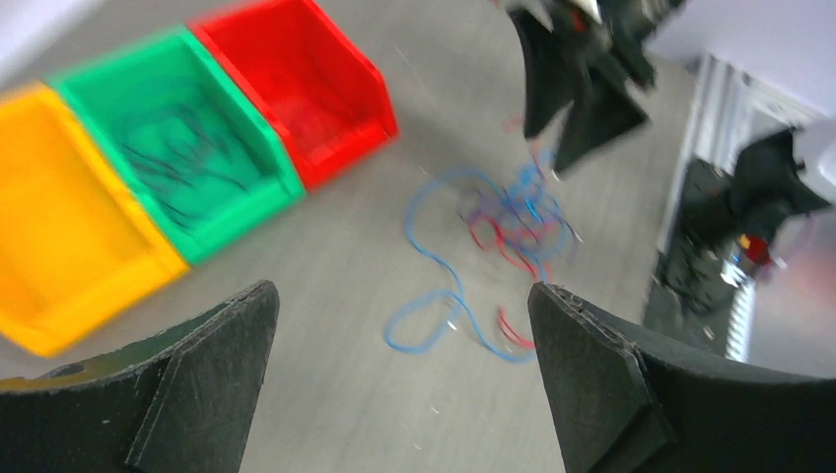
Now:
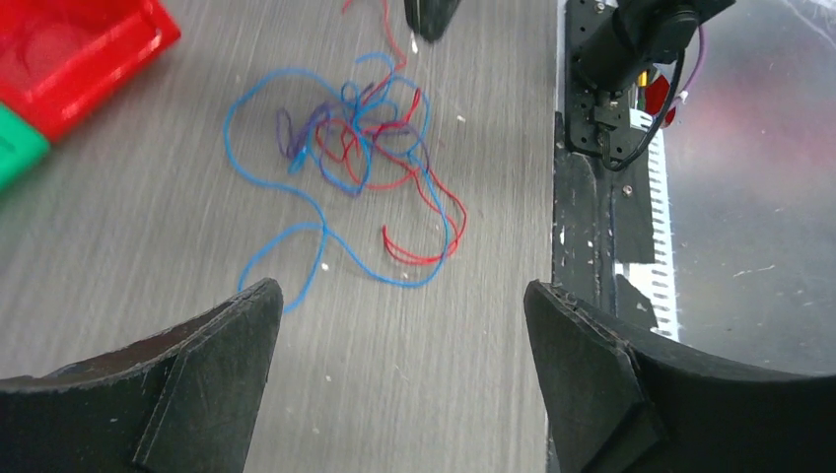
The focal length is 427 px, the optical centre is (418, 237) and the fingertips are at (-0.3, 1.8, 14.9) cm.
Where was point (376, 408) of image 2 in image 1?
[462, 444]
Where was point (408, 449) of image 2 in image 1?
out of view
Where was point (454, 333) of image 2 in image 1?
[536, 407]
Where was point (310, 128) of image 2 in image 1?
[467, 218]
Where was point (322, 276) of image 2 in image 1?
[449, 333]
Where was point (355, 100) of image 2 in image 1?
[507, 201]
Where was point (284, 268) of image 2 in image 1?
[423, 320]
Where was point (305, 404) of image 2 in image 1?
[415, 424]
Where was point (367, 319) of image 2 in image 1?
[472, 375]
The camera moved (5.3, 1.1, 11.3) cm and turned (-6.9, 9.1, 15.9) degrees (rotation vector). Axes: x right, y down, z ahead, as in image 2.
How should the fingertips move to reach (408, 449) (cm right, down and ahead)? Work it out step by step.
Same point in image 1: out of view, so can't triangulate
Estimated depth ≈ 29.9 cm
Right of the camera ≈ -0.7 cm
Down from the camera ≈ 15.0 cm
From the fingertips = (right, down, depth) - fingertips = (-0.7, 15.0, 29.9) - (-0.3, 1.8, 14.9) = (-0.4, 13.2, 15.0) cm
Would the fingertips close on that exact spot? no
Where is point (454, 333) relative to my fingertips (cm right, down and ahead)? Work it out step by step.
Same point in image 1: (536, 407)
Lens distortion: small
With the camera's turn undone = (536, 407) rotated by (6.9, -9.1, -15.9) degrees = (495, 319)
Parallax in x = 495 - 454 = 41 px
Pixels from centre = 495 - 418 = 77 px
Depth = (focal length × move right - pixels from centre × move ahead) / parallax = (427 × 5.3 - 77 × 11.3) / 41 = (2263.1 - 870.1) / 41 = 1393 / 41 = 34.0 cm
Right of the camera = (x - centre x) × depth / focal length = (454 - 418) × 34.0 / 427 = 2.9 cm
Down from the camera = (y - centre y) × depth / focal length = (333 - 237) × 34.0 / 427 = 7.6 cm
From the fingertips = (right, down, depth) - fingertips = (2.9, 7.6, 34.0) - (-0.3, 1.8, 14.9) = (3.2, 5.8, 19.1) cm
Would the fingertips close on that exact spot? no
